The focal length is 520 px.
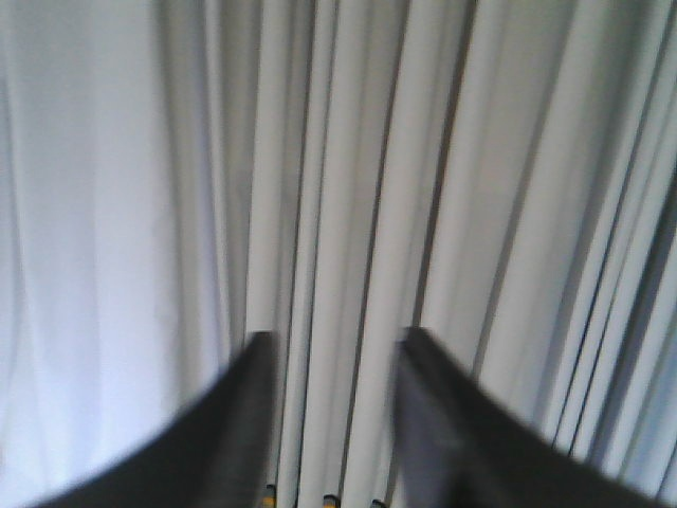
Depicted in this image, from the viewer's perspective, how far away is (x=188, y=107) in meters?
0.92

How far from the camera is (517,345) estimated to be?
1.03m

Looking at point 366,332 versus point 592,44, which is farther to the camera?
point 366,332

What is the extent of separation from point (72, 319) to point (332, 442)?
60.5 centimetres

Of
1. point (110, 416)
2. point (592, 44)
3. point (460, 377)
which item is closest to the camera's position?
point (460, 377)

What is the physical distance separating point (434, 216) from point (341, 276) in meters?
0.21

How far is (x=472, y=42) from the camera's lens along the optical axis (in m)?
0.86

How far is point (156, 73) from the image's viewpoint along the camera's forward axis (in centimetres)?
84.2

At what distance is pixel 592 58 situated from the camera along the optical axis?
84.5 centimetres

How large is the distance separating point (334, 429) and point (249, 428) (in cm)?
116.0

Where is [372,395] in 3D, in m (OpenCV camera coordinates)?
(0.071, 0.333, 1.108)

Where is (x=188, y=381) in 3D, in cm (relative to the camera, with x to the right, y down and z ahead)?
(-30.1, 28.8, 105.4)

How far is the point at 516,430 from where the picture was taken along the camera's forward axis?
7.7cm

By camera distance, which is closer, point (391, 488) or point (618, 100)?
point (618, 100)

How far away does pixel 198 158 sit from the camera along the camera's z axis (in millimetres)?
950

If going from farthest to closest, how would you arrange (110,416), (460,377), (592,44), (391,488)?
(391,488)
(110,416)
(592,44)
(460,377)

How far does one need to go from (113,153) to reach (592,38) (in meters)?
0.81

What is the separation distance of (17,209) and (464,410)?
38.47 inches

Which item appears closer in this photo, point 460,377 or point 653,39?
point 460,377

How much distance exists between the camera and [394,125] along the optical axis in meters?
0.92

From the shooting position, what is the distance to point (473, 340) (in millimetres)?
1082

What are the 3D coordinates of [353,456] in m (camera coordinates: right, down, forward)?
(0.032, 0.486, 1.167)

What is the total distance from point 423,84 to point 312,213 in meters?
0.30
